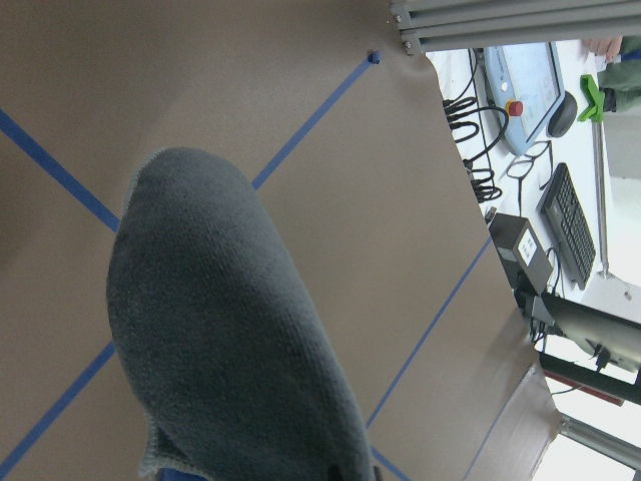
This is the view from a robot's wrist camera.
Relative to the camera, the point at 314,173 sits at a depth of 505 mm.
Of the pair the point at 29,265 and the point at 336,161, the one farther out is the point at 336,161.
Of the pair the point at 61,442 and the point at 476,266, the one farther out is the point at 476,266.
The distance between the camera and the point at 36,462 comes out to 375 mm.
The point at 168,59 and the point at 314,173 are 188 mm apart.
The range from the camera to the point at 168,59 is 377 mm.
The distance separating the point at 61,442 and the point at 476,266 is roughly 633 mm.
